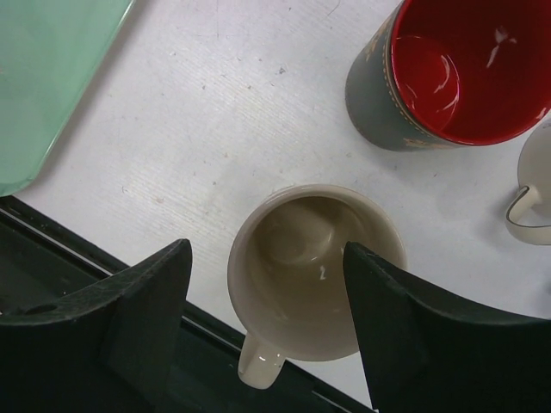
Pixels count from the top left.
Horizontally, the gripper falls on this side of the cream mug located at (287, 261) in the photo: left
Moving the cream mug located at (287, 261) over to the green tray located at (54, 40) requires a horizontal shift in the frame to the left.
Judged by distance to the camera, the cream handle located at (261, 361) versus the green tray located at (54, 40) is closer.
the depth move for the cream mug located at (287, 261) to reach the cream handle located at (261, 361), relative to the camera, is closer
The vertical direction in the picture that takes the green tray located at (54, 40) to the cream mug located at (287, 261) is down.
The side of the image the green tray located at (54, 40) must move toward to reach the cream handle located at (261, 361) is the right.
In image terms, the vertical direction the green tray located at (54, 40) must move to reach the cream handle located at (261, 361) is down.
